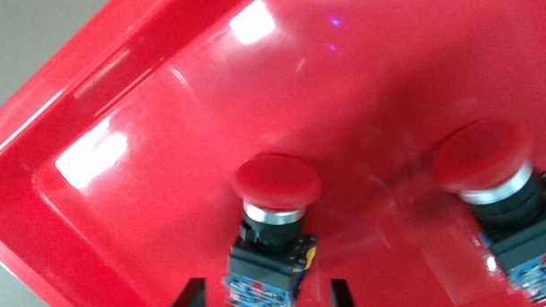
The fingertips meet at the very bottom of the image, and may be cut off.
From the hand camera's perspective, the red button seen at x=273, y=233 is offset from the gripper centerline by 0.033 m up.
The horizontal offset in the image from the tool tip to the red button seen at x=273, y=233 is 0.003 m right.
